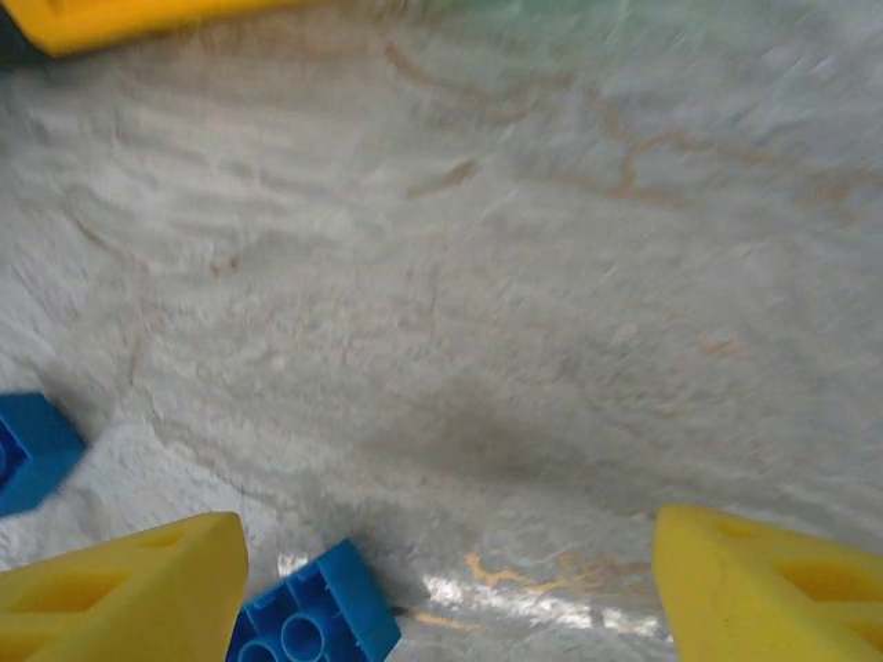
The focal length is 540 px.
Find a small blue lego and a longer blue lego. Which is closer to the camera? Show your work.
Small blue lego: at (28, 447), depth ≈ 17.5 cm
Longer blue lego: at (311, 618), depth ≈ 14.0 cm
Comparison: 14.0 < 17.5
Closer: longer blue lego
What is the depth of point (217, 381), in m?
0.182
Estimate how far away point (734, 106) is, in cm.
14.3
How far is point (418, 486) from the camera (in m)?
0.160
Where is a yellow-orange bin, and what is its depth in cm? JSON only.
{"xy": [126, 21], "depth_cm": 16.4}
